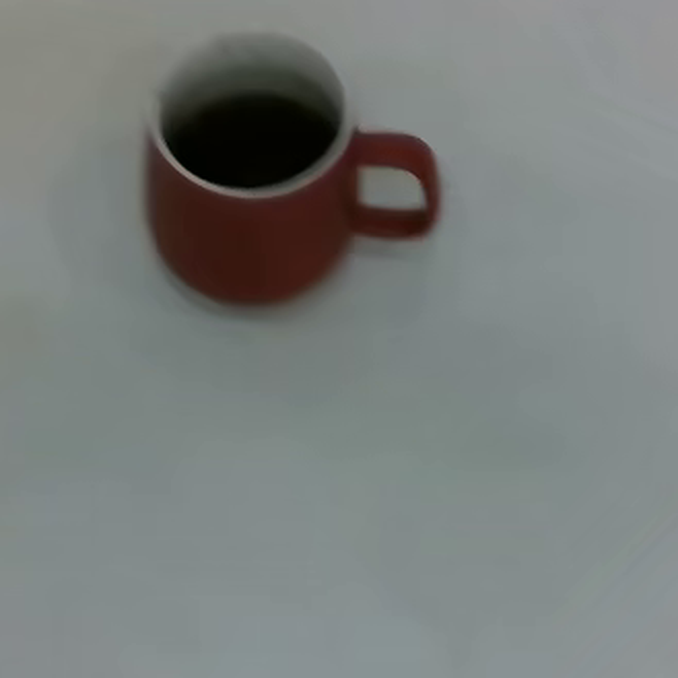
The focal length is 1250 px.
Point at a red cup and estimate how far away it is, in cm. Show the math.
Location: (262, 244)
Endpoints: (217, 39), (329, 271)
Size in pixels = √((329 - 217)² + (271 - 39)²) = 258 px
True size ≈ 10.7 cm
Depth = focal length · true size / size in pixels = 1250 · 10.7 / 258 = 51.8 cm
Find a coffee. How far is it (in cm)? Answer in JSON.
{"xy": [244, 141], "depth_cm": 55.2}
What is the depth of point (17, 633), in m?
0.506
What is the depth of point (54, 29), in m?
0.622
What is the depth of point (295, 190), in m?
0.481
